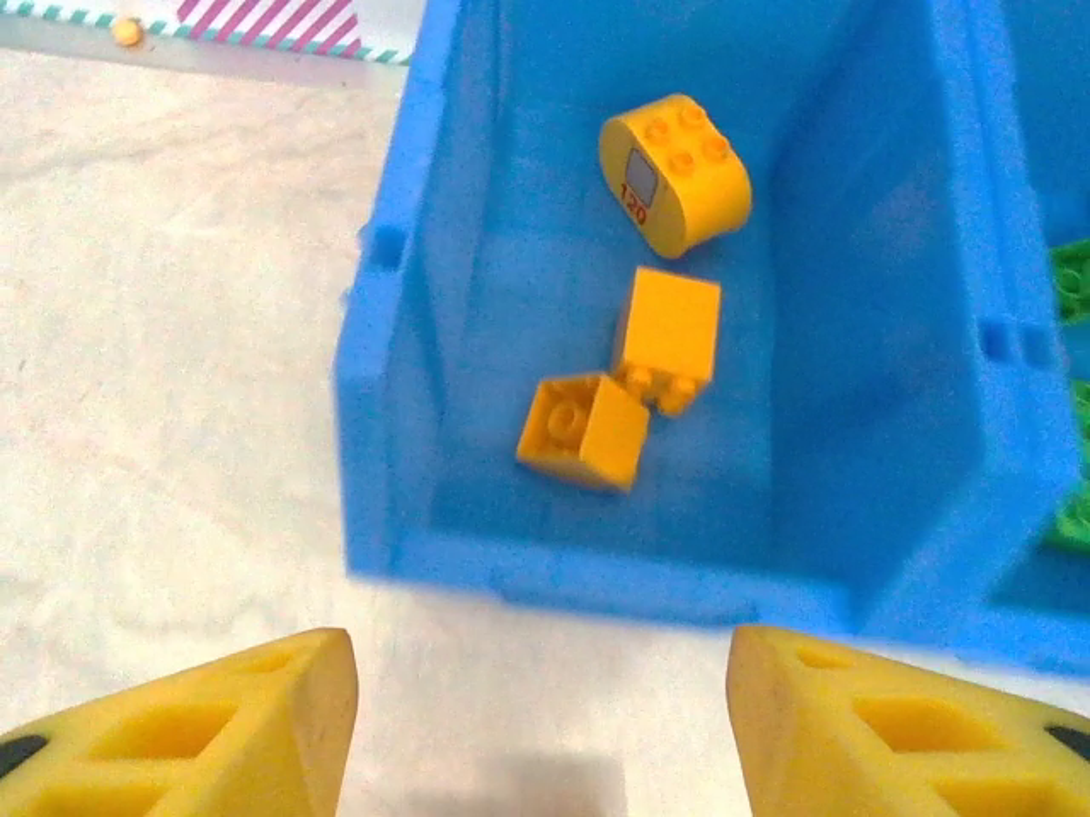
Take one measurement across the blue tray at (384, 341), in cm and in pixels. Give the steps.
True size ≈ 16.7 cm
Edge pixels: (339, 341), (1063, 341)
Apparent size = 1063 − 339 = 724 px
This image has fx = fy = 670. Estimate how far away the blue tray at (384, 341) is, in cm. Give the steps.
Depth = focal length × true size / apparent size = 670 × 16.7 / 724 = 15.5 cm
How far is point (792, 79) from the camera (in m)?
0.27
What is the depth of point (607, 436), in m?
0.23
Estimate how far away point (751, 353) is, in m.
0.27
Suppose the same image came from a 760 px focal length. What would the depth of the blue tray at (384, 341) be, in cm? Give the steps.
Depth = focal length × true size / apparent size = 760 × 16.7 / 724 = 17.5 cm
